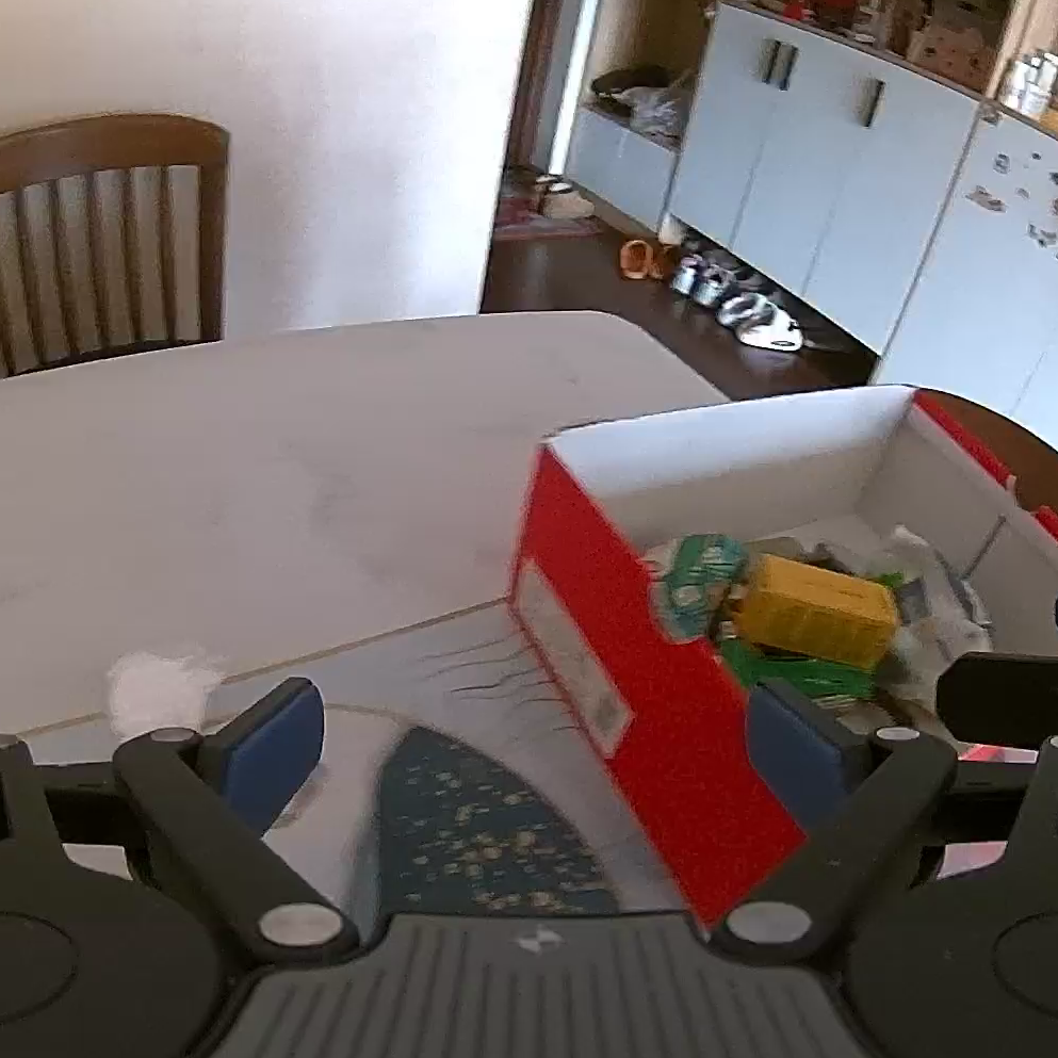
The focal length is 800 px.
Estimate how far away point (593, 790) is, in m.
0.35
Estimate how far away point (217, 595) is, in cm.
38.7
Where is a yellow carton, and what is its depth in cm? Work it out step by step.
Location: (801, 608)
Edges: (808, 655), (830, 571)
Size in pixels = √((830 - 808)² + (655 - 571)²) = 87 px
Real size ≈ 4.1 cm
Depth = focal length · real size / size in pixels = 800 · 4.1 / 87 = 37.7 cm
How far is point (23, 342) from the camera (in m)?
0.98
